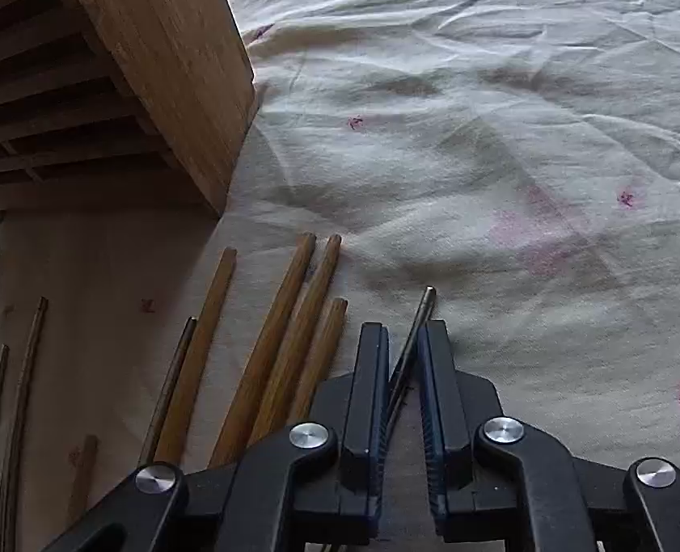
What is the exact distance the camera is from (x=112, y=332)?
0.155 meters

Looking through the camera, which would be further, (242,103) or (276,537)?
(242,103)

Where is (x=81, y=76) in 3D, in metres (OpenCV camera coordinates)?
(-0.072, -0.051, 0.115)

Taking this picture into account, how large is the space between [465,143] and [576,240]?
0.050 metres

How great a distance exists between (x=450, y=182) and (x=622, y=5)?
128 millimetres

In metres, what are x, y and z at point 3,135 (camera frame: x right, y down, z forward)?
(-0.121, -0.044, 0.142)

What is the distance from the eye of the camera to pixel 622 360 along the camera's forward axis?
11.1cm

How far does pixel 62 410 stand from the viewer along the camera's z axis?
14.6 centimetres

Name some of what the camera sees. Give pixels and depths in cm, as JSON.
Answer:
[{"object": "thin metal chopstick", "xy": [403, 372], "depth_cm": 12.5}, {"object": "floral white tablecloth", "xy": [548, 58], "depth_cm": 16.4}]

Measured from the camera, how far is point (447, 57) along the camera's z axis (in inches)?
6.97

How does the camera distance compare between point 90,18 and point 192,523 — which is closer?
point 192,523

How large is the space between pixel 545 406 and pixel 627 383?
22 mm

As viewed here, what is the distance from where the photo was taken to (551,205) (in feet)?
0.447

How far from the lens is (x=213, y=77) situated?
6.11 inches

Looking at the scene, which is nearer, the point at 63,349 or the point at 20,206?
the point at 63,349

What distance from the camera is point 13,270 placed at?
18.3 centimetres

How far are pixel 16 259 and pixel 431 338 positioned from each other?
7.05 inches

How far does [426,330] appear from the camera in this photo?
0.116 meters
